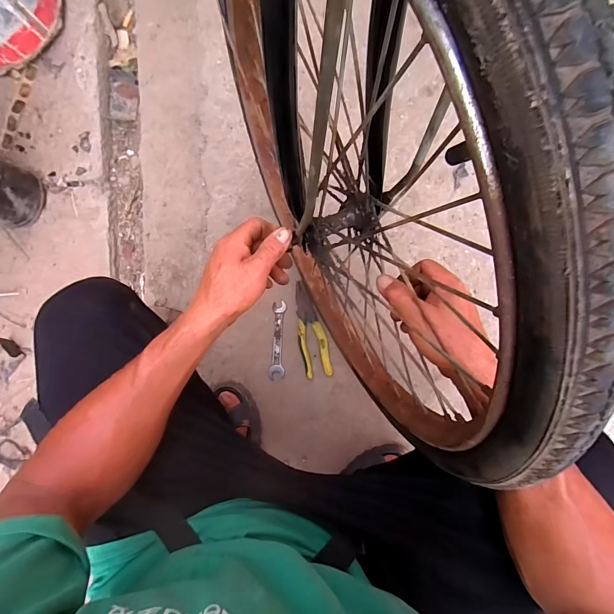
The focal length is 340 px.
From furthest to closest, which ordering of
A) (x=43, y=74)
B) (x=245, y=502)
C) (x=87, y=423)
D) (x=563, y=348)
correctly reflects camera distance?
1. (x=43, y=74)
2. (x=245, y=502)
3. (x=87, y=423)
4. (x=563, y=348)

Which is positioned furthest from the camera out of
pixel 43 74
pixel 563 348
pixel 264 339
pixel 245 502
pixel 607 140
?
pixel 43 74

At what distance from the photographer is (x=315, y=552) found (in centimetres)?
35.4

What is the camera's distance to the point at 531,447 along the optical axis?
0.194 metres

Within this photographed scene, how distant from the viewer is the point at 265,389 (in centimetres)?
70.8

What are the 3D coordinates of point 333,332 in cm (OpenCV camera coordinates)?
(4.9, 4.7, 62.1)

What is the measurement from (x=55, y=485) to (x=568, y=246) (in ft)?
1.313

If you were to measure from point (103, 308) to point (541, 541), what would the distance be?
1.603ft

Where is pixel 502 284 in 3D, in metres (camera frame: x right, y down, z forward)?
(0.092, -0.011, 0.161)

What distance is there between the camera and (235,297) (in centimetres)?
34.1

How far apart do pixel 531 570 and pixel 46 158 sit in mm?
1082

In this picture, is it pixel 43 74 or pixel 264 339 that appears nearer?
pixel 264 339

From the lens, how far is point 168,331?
0.342 meters

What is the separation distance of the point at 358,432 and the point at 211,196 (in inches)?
22.73

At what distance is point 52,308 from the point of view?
39.0 cm

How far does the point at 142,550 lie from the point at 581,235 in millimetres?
487

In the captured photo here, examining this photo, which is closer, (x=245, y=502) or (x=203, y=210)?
(x=245, y=502)

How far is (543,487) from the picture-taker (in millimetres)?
295

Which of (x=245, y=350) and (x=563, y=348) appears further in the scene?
(x=245, y=350)

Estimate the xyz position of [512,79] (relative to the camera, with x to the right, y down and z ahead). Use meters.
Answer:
(0.071, -0.078, 0.117)

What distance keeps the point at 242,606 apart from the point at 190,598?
0.034 m

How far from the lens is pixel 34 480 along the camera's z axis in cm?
29.4

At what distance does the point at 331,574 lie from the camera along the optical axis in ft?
0.928
